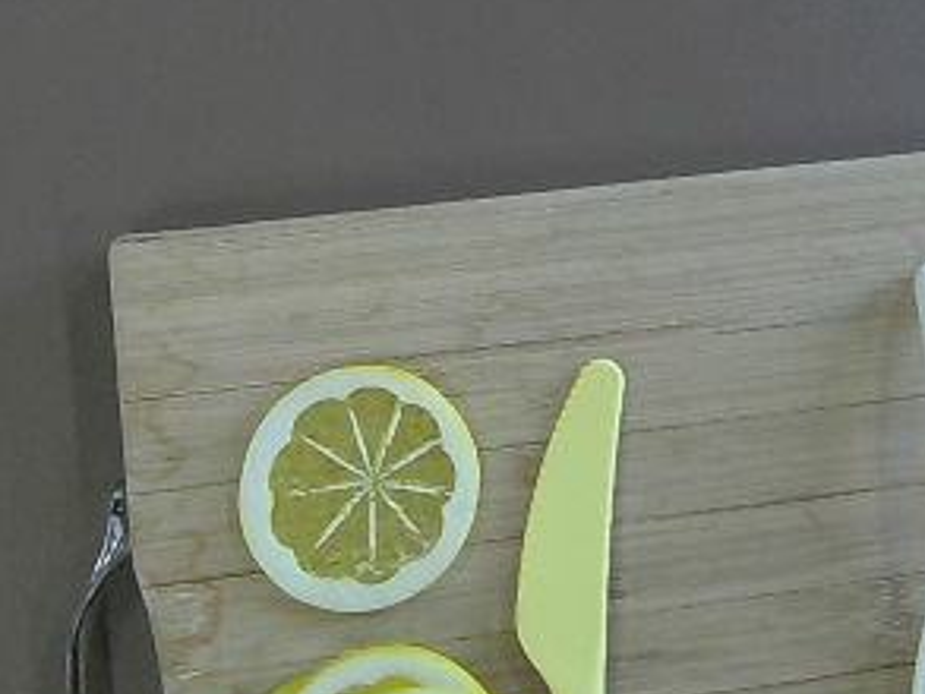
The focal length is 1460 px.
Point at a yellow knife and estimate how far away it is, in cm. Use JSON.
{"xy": [563, 569], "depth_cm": 36.0}
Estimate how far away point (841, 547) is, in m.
0.375
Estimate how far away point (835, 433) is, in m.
0.378
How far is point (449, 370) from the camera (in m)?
0.366
